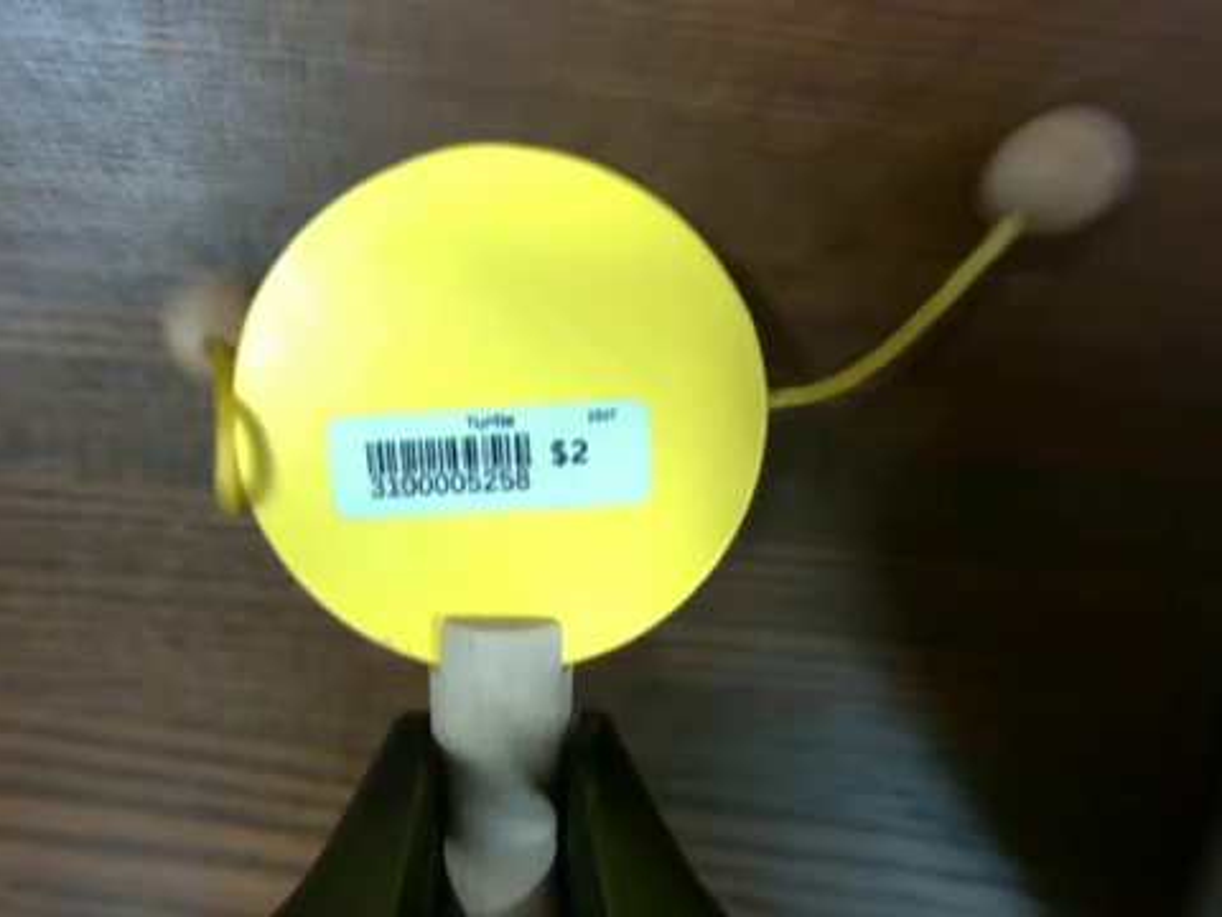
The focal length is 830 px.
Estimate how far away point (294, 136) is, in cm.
8.9
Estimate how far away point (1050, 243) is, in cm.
9.0
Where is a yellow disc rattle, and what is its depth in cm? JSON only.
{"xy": [495, 398], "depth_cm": 7.6}
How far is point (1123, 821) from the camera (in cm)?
11.2
